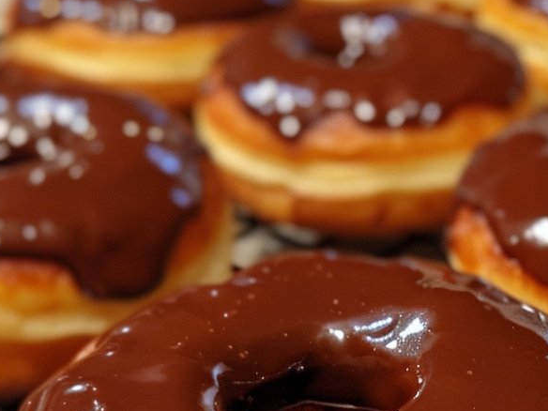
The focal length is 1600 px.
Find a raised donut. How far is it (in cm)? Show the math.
Location: (355, 116)
Edges: (202, 137), (524, 92)
Span in the image = √((524 − 202)² + (137 − 92)²) = 325 px
True span ≈ 8.8 cm
Distance from the camera = focal length × true span ÷ span in the image = 1600 × 8.8 ÷ 325 = 43.3 cm
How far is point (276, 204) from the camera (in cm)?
43.5
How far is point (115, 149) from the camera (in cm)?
37.9
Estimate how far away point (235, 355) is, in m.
0.307
